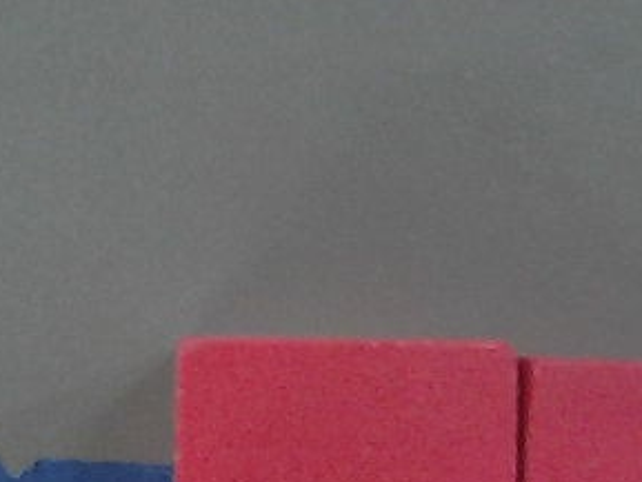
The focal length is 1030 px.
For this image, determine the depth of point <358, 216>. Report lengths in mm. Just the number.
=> 204
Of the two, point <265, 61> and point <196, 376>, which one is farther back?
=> point <265, 61>
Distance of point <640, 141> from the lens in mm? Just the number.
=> 211
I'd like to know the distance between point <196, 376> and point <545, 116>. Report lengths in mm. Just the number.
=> 97
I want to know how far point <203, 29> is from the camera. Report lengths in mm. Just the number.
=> 203
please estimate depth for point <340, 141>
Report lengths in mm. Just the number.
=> 205
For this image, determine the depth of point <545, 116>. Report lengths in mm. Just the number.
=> 210
